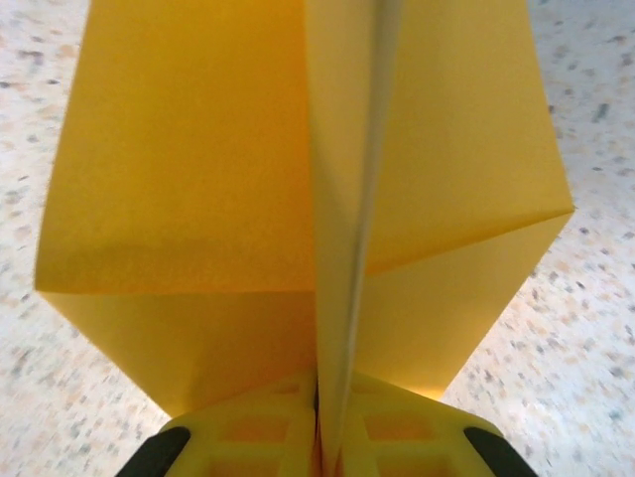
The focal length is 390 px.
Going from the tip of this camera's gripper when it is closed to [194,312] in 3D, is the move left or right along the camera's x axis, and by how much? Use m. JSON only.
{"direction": "left", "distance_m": 0.026}

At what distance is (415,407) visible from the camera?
6.9 centimetres

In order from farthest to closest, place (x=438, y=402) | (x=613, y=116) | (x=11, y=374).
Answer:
(x=11, y=374), (x=613, y=116), (x=438, y=402)

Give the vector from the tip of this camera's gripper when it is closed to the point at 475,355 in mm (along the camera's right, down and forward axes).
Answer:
(51, 3, 36)

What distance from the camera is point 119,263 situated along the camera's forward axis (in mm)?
76

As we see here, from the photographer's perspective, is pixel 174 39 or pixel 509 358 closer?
pixel 174 39

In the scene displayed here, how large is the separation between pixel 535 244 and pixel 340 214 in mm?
51

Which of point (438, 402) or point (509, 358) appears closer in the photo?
point (438, 402)

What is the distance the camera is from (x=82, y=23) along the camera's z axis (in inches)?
4.01

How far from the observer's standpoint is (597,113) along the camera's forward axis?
4.29 inches

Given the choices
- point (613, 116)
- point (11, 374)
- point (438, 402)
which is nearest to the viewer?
point (438, 402)

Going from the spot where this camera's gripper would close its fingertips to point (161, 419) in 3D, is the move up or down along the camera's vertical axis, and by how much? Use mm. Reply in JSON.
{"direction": "down", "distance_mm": 27}

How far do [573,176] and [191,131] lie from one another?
0.107 m

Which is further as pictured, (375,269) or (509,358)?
(509,358)

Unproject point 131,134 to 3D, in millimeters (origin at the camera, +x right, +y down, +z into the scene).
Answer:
(-40, -23, 82)

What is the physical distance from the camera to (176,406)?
91 millimetres

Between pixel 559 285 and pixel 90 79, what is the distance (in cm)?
14.0

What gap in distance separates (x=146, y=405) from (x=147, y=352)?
65mm

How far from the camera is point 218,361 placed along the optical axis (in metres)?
0.085

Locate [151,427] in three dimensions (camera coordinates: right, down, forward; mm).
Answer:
(-59, 65, 135)

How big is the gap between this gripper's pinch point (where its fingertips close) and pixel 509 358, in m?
0.072

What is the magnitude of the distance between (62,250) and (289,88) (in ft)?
0.189

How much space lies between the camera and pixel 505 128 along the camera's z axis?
87 millimetres

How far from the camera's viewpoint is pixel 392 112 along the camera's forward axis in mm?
82

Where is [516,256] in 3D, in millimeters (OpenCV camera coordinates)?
(46, 3, 91)

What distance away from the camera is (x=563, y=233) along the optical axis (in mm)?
118

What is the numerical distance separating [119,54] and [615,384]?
17.8cm
